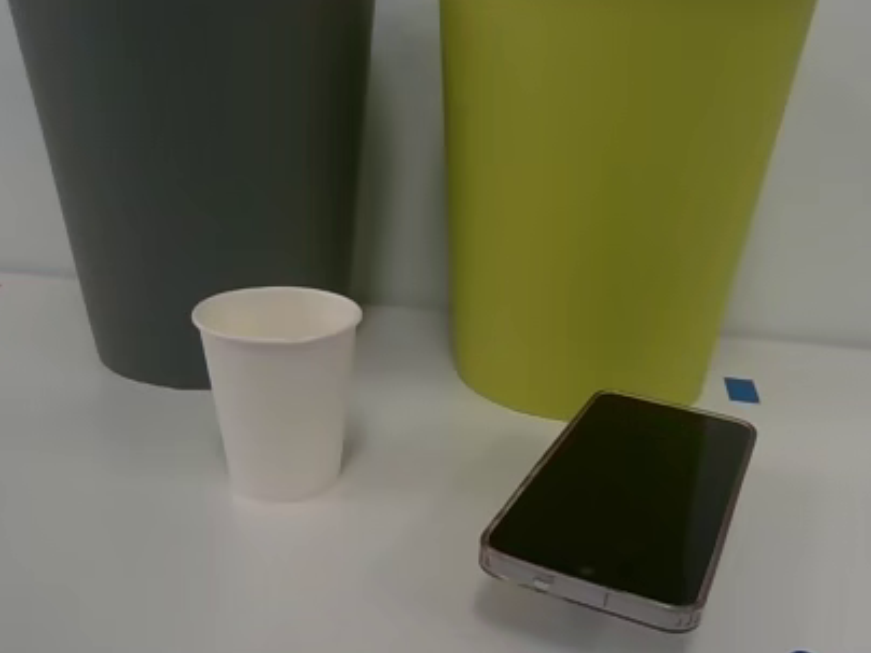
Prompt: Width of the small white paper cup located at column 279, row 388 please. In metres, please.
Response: Around 0.060 metres, I'd say.

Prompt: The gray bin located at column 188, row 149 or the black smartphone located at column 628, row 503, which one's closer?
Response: Pretty sure it's the black smartphone.

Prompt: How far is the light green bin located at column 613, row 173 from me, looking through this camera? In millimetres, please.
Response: 407 millimetres.

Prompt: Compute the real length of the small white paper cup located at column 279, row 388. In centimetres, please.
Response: It's about 10.0 centimetres long.

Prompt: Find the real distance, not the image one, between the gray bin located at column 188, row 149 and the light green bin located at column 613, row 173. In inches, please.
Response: Around 8.2 inches, point to point.

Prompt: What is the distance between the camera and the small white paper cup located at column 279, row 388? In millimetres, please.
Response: I'd estimate 352 millimetres.

